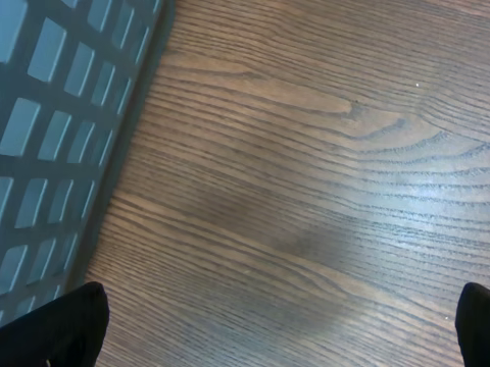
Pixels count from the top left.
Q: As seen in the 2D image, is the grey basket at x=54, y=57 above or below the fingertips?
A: above
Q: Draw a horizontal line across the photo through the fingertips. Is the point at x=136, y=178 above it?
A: yes
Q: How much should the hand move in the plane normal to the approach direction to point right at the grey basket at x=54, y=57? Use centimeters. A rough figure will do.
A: left 10 cm; up 6 cm
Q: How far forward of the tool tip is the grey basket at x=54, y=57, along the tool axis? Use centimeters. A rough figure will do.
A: ~9 cm
